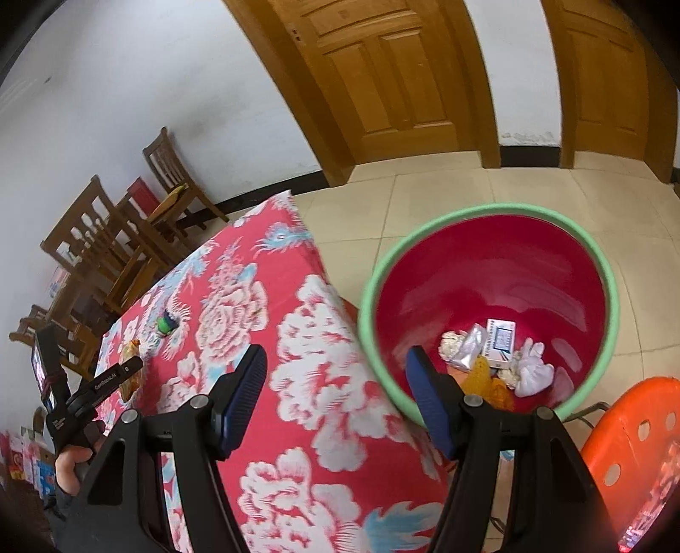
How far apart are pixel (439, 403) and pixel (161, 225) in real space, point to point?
6.2 feet
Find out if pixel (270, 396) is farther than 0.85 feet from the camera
Nope
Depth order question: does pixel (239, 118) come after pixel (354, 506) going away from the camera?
Yep
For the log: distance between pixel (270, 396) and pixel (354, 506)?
0.4 feet
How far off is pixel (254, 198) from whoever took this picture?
5.9 feet
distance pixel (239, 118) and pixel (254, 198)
2.1 feet
